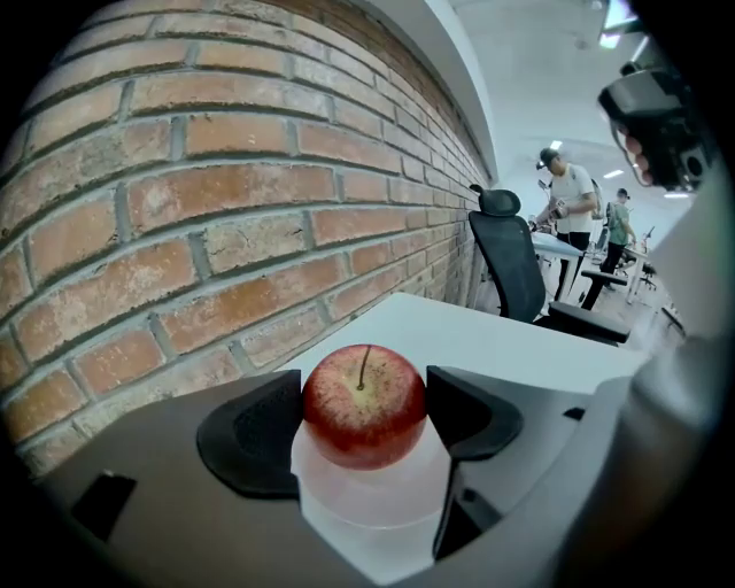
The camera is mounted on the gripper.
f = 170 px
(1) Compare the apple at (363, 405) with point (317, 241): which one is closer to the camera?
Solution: That would be the apple at (363, 405).
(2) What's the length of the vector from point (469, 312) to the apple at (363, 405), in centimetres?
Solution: I get 27.4 centimetres.
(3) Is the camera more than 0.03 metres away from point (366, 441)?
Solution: yep
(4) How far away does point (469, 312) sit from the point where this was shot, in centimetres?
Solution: 27.4 centimetres, roughly.
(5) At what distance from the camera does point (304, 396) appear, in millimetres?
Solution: About 77 millimetres.
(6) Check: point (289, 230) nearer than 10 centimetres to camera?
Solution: nope
